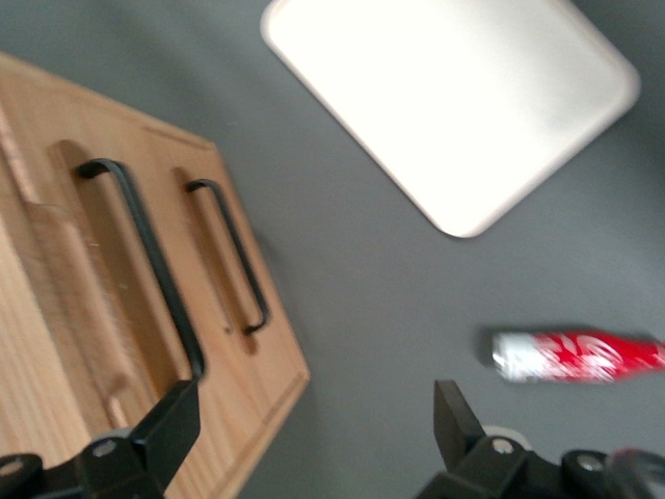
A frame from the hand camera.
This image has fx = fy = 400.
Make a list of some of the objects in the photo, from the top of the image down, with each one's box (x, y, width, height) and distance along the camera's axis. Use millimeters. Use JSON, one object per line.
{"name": "white tray", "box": [262, 0, 377, 237], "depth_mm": 481}
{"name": "wooden drawer box", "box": [0, 55, 309, 443], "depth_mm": 234}
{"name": "red bottle", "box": [493, 330, 172, 53], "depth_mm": 442}

